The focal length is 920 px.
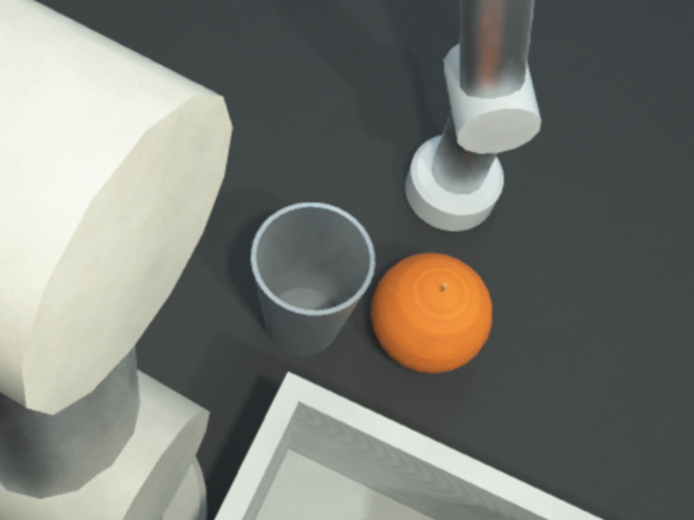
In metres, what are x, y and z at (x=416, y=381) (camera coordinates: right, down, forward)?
(0.050, 0.087, 0.672)

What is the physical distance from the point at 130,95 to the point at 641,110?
0.66m

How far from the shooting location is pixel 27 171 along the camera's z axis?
0.639ft

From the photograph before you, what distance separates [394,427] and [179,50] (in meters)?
0.40

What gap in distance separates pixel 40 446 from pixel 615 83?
623mm

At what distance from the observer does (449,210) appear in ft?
2.29

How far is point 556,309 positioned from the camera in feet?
2.32

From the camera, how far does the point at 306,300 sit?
68.4 cm

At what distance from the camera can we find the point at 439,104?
2.546ft

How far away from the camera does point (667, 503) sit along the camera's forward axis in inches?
25.77

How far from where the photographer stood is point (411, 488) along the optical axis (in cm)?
58.8

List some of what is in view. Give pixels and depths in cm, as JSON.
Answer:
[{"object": "cup", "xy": [311, 274], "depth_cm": 67.0}]

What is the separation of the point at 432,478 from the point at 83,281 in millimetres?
375

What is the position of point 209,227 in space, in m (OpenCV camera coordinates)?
(-0.106, -0.025, 0.705)

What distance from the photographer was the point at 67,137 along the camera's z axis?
0.653 ft
